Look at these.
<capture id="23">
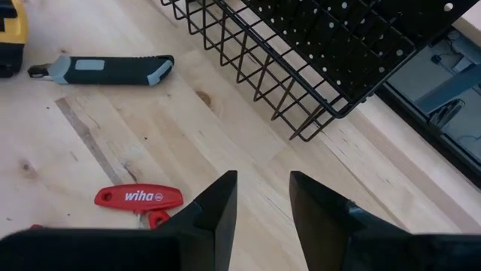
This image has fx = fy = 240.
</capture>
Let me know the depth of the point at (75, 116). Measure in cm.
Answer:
25.5
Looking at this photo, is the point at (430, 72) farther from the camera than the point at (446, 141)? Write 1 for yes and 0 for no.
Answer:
1
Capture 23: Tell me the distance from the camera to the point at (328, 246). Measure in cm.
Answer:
7.0
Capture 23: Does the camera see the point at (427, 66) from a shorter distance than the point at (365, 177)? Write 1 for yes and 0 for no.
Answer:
0
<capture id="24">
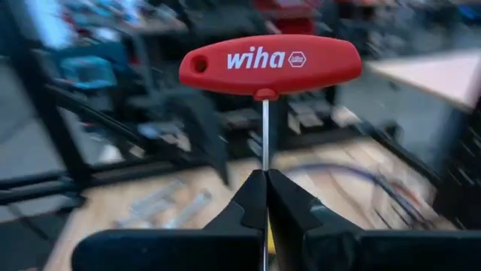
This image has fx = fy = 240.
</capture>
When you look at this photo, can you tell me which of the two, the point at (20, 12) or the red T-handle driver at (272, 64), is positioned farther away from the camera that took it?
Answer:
point at (20, 12)
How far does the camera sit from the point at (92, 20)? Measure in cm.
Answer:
202.0
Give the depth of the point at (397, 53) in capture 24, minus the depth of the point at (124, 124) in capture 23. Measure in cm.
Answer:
327.1
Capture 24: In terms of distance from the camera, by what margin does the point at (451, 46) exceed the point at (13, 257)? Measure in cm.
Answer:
290.2
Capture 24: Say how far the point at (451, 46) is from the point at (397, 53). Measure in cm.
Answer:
64.9
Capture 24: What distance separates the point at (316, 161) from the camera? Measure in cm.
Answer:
58.0
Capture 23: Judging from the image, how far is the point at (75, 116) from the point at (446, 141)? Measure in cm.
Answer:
47.4
